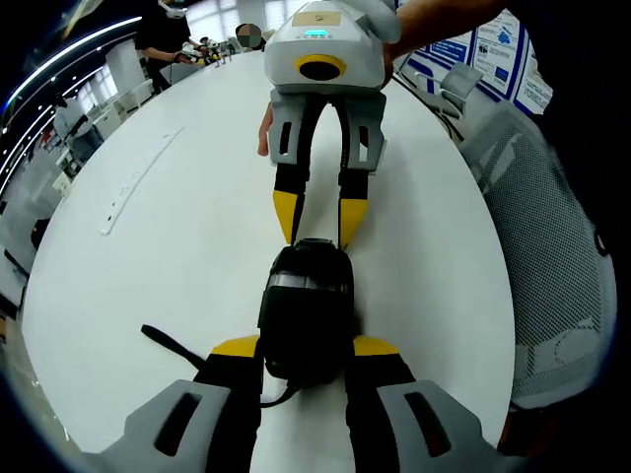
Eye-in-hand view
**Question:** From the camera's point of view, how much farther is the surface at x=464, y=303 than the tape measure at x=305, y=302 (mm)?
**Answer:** 73 mm

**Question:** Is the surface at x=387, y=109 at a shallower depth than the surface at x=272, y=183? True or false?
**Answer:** false

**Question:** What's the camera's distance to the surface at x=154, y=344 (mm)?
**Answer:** 151 mm

